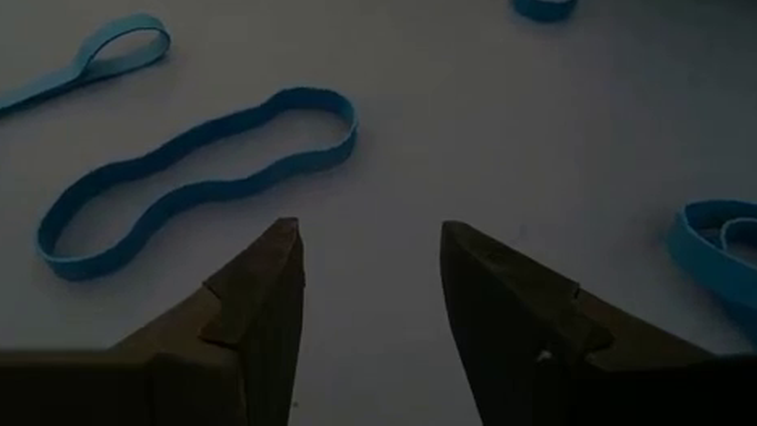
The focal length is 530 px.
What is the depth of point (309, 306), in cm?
20.7
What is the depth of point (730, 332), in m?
0.198
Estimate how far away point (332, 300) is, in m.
0.209
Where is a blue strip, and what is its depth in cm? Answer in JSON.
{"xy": [298, 97], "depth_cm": 27.6}
